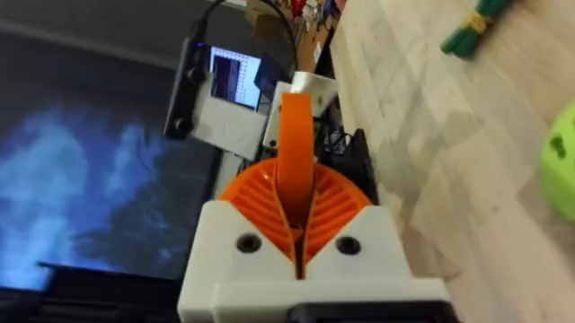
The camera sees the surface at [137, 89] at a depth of 277.8 centimeters.
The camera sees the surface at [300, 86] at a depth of 32.1 centimeters.
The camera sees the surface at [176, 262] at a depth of 222.3 centimeters.
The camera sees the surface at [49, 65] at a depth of 259.4 centimeters.
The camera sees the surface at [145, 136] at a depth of 258.7 centimeters.
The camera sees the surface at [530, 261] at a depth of 24.4 centimeters.
